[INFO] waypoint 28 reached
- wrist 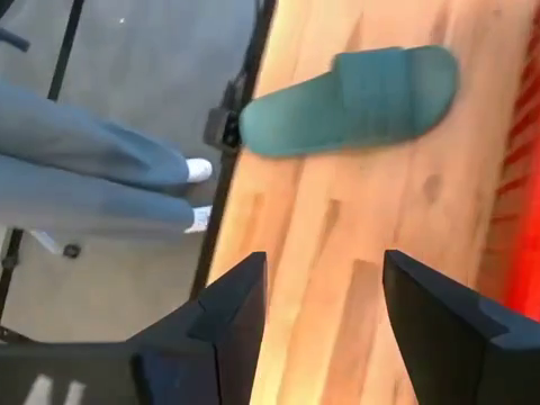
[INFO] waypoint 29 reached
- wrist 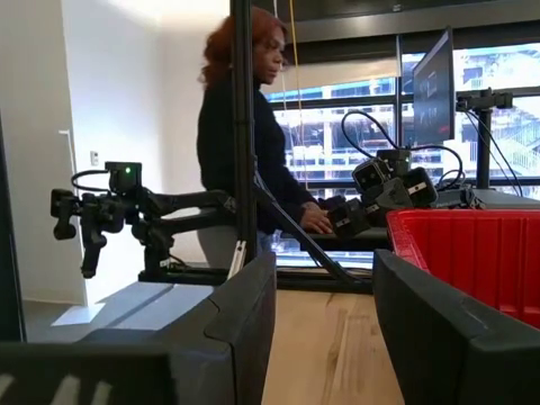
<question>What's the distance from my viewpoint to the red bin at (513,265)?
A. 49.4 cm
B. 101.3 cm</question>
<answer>A</answer>
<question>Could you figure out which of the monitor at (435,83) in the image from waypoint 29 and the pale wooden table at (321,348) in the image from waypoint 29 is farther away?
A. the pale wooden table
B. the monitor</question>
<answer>B</answer>
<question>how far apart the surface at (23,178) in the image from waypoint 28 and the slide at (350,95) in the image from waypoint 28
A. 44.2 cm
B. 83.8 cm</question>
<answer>B</answer>
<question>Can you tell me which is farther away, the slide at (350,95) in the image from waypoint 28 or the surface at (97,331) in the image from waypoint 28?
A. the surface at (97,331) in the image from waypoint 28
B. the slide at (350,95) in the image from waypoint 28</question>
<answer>A</answer>
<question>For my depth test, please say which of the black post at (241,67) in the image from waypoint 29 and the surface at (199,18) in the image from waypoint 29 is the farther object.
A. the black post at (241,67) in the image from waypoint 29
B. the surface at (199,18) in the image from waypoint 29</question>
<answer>B</answer>
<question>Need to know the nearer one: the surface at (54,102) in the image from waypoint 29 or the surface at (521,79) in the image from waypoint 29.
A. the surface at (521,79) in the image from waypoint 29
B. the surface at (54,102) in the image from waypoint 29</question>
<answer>B</answer>
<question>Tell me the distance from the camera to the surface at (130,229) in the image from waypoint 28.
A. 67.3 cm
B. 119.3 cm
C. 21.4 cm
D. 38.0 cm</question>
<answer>B</answer>
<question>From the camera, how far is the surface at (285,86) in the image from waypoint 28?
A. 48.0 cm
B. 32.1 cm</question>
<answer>A</answer>
